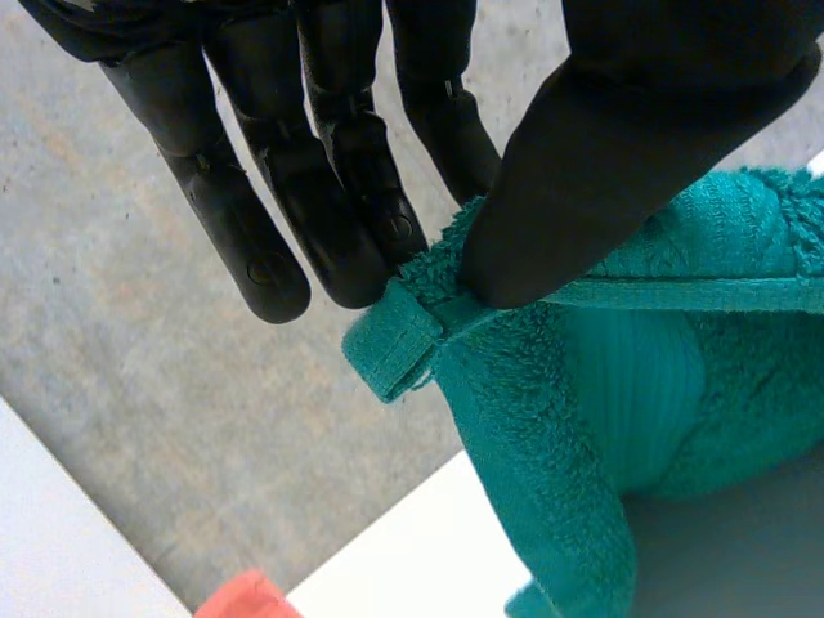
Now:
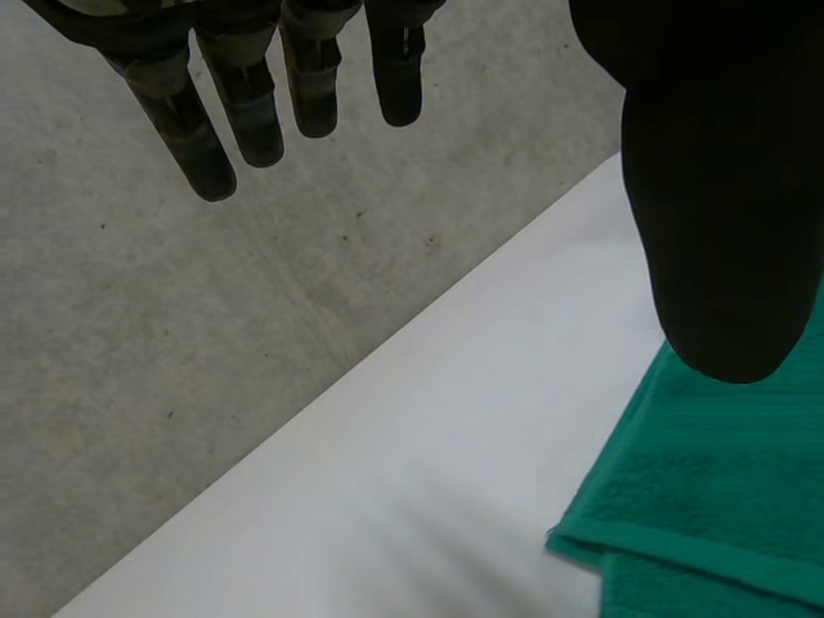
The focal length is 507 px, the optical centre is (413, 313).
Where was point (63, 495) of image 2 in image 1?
[321, 466]
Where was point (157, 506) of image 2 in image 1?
[394, 484]
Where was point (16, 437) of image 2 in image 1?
[286, 413]
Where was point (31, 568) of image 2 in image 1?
[300, 526]
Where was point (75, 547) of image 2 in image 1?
[330, 513]
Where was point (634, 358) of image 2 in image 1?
out of view
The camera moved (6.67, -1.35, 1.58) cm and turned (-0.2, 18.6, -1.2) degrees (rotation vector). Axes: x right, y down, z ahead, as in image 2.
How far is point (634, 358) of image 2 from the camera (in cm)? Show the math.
In image 1: out of view, so can't triangulate
Depth by eye: about 36.5 cm
